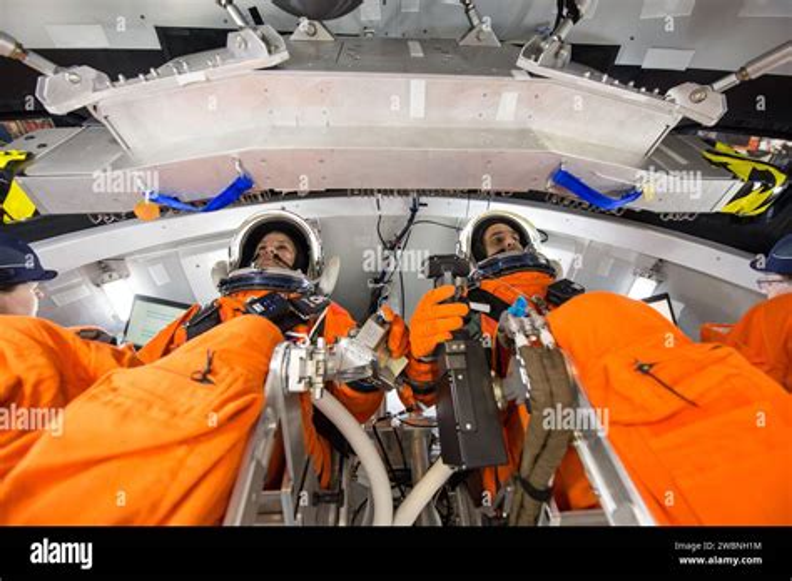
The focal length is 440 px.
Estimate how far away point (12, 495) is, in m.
0.514
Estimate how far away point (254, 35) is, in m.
0.821
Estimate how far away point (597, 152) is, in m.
0.955
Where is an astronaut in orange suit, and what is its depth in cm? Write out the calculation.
Position in the image: (500, 284)
Opposite edges: (483, 488), (500, 211)
Size in the image = sqrt((500 - 483)**2 + (488 - 211)**2) = 278 px
Real size ~ 84.6 cm
Depth = focal length * real size / size in the image = 440 * 84.6 / 278 = 133.9 cm
